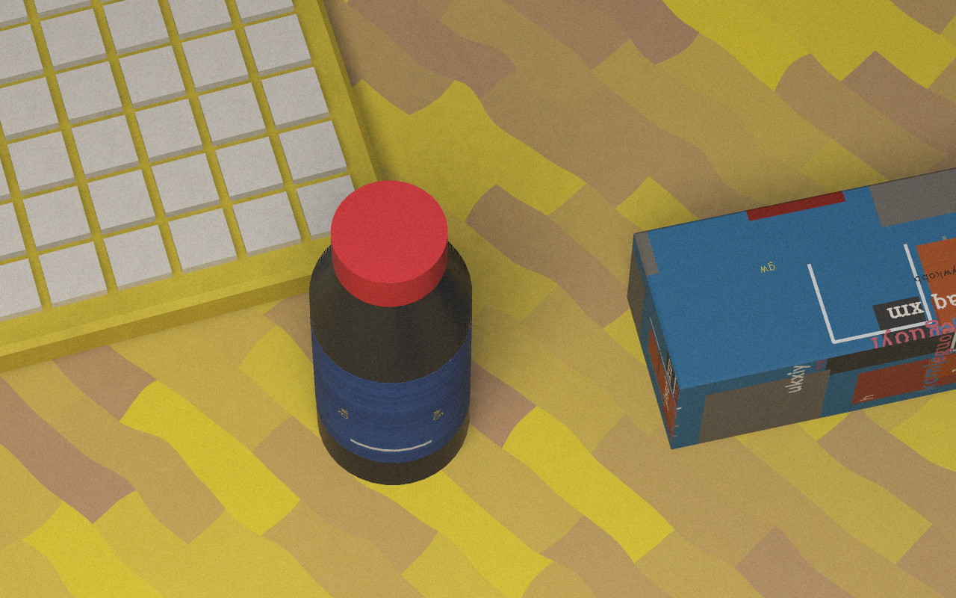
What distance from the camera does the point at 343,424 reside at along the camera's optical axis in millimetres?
957

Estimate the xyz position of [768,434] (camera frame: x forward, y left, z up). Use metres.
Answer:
(0.991, -0.082, -0.038)

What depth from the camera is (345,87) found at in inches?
40.39

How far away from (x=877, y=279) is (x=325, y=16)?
0.188 metres

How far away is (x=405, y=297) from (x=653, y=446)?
0.122 meters

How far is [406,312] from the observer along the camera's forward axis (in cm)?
90.4

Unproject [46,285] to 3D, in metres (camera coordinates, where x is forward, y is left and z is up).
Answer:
(0.992, 0.122, 0.004)

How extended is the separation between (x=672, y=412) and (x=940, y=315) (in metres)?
0.078

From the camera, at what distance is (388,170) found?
3.376 ft

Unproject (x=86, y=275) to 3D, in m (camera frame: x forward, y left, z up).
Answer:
(0.993, 0.111, 0.007)

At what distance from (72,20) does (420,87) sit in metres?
0.105

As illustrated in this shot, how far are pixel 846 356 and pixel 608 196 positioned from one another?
0.334 ft

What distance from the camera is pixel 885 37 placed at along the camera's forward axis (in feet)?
3.452

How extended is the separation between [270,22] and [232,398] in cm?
11.6

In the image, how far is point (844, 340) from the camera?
0.960 meters

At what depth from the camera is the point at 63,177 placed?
1.007m

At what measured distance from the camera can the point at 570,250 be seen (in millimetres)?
1017

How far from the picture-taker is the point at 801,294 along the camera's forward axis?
3.170 ft
